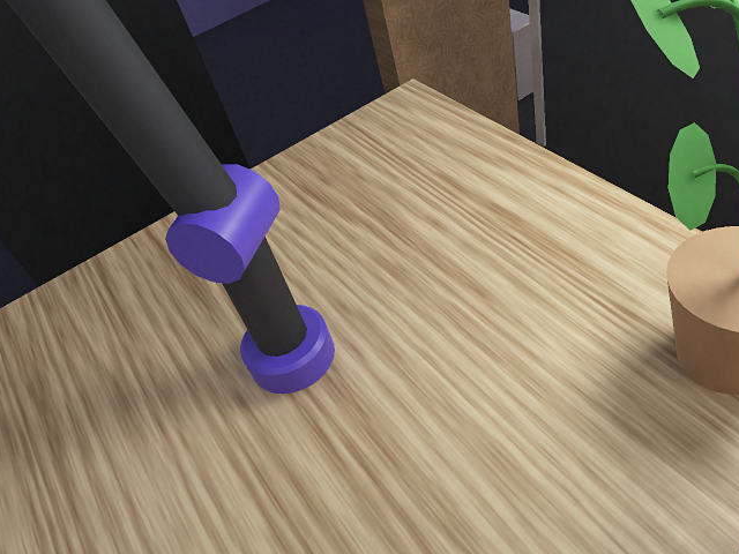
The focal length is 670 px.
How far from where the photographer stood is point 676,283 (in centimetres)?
44.6

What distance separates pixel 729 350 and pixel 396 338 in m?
0.26

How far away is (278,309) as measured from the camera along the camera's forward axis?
52.2 cm

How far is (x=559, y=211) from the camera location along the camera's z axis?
0.65m

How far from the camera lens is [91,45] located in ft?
1.23

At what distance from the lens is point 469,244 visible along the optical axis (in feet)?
2.12

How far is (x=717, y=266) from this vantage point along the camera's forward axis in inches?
17.63

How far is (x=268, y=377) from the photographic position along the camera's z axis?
55.0 centimetres

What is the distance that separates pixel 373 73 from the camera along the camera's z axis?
2572 millimetres

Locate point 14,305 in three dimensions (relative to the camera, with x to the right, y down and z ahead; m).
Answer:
(-0.386, 0.031, 0.738)

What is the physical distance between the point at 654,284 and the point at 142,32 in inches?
40.75

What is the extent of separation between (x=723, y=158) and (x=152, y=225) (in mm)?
705

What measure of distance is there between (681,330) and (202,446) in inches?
14.95

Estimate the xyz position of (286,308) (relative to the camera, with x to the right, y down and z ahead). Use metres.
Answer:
(-0.065, 0.025, 0.529)

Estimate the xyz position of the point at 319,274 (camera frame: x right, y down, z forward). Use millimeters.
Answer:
(-50, -3, 663)

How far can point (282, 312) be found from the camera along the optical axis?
1.722ft

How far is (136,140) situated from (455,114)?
477mm

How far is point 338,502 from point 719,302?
0.30m
